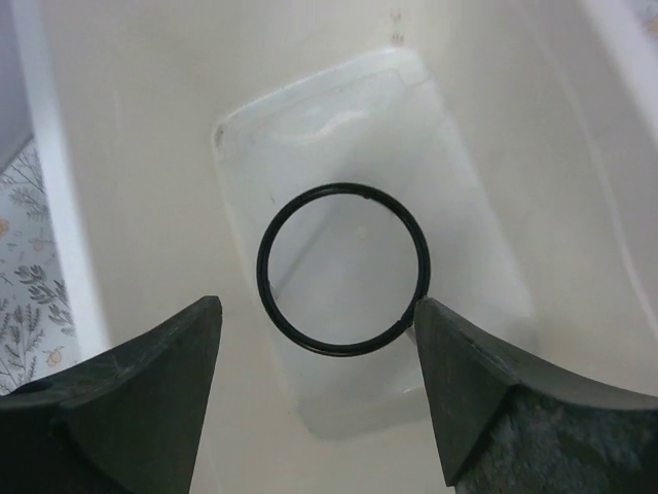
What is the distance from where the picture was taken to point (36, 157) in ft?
1.308

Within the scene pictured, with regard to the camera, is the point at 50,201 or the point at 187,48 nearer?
the point at 50,201

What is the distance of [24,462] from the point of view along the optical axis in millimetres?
54

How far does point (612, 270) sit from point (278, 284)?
0.221 m

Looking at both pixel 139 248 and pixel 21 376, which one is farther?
pixel 21 376

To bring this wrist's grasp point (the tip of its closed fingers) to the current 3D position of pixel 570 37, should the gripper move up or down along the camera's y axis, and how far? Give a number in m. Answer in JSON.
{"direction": "up", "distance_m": 0.103}

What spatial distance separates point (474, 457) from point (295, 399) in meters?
0.252

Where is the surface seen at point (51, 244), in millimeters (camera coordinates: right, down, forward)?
(-242, -2, 381)

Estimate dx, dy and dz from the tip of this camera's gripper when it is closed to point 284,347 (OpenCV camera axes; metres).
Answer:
(-0.030, 0.056, 0.187)

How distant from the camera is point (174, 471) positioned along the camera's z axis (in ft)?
0.332

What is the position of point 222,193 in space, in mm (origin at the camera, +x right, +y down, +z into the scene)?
(-87, -43, 364)

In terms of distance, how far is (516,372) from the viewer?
83 millimetres

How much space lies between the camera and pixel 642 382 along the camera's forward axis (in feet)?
0.646

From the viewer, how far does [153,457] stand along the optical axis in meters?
0.089

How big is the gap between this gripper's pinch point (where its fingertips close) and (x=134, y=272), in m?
0.098

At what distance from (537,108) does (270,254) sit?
0.211 metres

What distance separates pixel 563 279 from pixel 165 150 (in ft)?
0.818

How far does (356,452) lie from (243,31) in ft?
1.001

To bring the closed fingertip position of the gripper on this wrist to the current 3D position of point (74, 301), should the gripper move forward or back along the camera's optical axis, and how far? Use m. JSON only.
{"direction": "forward", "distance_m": 0.023}

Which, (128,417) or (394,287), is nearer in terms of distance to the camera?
(128,417)

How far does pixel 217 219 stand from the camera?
332 millimetres

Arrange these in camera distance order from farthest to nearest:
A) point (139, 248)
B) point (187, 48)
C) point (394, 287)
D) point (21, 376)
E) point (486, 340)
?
point (21, 376), point (394, 287), point (187, 48), point (139, 248), point (486, 340)

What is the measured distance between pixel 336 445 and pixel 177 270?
6.91 inches

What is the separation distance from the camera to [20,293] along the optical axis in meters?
0.378

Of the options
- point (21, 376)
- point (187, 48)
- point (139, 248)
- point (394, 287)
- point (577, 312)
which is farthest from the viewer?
point (21, 376)

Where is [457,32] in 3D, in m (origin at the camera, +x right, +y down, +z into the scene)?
(0.079, -0.133, 0.277)

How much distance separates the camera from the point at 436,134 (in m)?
0.345
